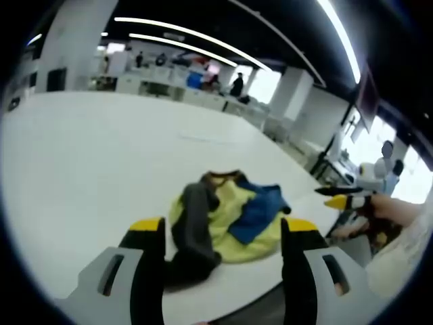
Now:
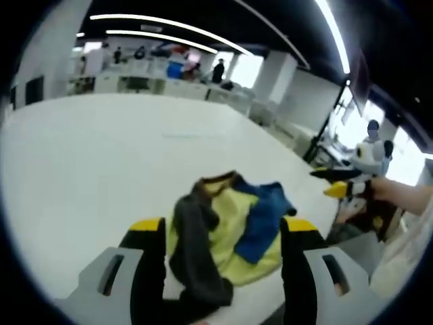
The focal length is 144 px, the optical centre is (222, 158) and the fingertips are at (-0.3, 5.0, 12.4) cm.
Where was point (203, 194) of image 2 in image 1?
[209, 183]
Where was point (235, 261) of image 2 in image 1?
[228, 239]
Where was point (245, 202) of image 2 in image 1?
[245, 195]
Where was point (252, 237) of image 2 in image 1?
[246, 222]
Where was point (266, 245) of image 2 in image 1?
[258, 230]
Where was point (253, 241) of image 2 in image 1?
[246, 225]
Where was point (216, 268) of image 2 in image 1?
[210, 240]
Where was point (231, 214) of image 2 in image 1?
[229, 199]
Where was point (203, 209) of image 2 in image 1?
[208, 193]
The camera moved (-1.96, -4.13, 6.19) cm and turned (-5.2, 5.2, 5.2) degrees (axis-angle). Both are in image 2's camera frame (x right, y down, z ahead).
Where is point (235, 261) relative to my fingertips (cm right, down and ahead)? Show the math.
Match in image 1: (228, 239)
Lens distortion: too large to triangulate
Depth by eye: about 19.9 cm
Right of the camera: about 2.2 cm
Down from the camera: about 17.5 cm
From the fingertips = (right, down, depth) - fingertips = (2.2, 17.5, 19.9) - (-0.3, 5.0, 12.4) = (2.5, 12.5, 7.5) cm
Between the fingers? no
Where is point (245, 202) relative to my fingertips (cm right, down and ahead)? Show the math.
Match in image 1: (245, 195)
Lens distortion: small
Without the rotation = (245, 195) rotated by (5.2, -5.2, -5.2) degrees = (234, 179)
Disparity in y = 179 - 202 = -23 px
Pixels from centre = 179 - 158 = 21 px
Depth = (focal length * move down - pixels from centre * move ahead) / disparity = (144 * (-4.13) - 21 * 6.19) / (-23) = (-594.72 - 129.99) / (-23) = -724.71 / (-23) = 31.5 cm
Right of the camera: about 5.4 cm
Down from the camera: about 10.0 cm
From the fingertips = (right, down, depth) - fingertips = (5.4, 10.0, 31.5) - (-0.3, 5.0, 12.4) = (5.7, 5.0, 19.1) cm
Between the fingers? no
